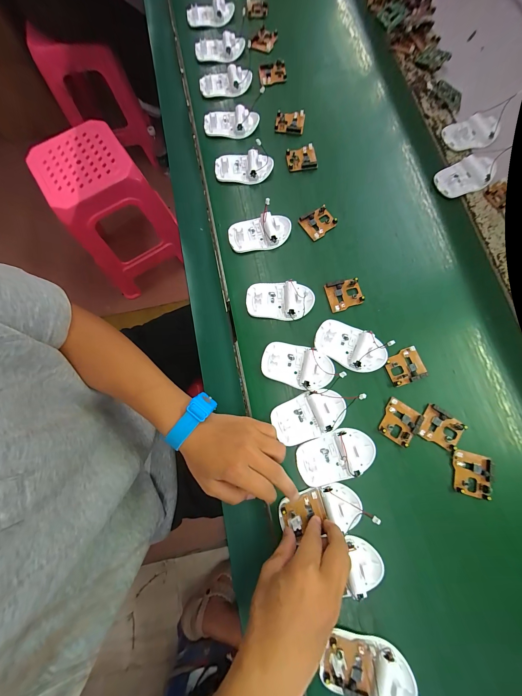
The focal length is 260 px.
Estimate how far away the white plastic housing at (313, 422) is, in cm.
33.7
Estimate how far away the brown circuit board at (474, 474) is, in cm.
31.8
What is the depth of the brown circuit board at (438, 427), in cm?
33.3
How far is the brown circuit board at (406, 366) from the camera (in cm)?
35.4
